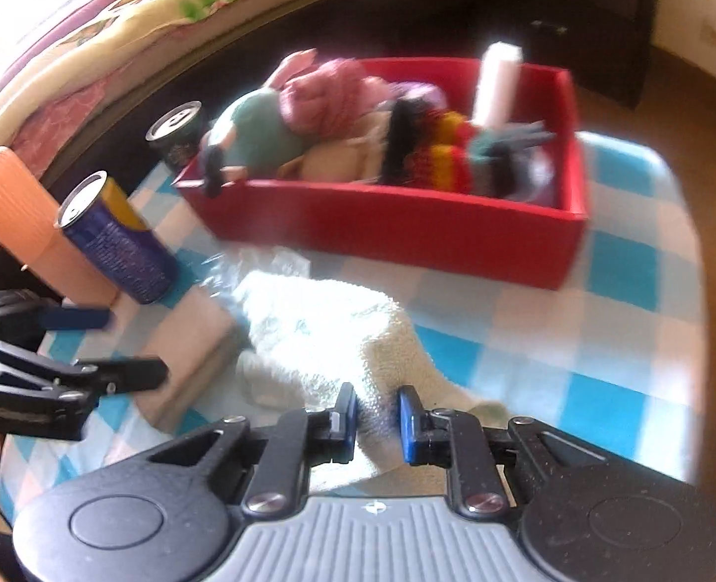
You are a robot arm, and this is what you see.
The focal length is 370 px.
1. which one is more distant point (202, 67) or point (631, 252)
point (202, 67)
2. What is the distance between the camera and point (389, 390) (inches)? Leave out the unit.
4.9
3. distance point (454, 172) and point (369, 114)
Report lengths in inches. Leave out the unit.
3.0
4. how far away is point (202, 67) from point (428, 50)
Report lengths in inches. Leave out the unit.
25.5
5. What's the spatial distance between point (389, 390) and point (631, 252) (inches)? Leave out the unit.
8.3
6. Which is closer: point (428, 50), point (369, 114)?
point (369, 114)
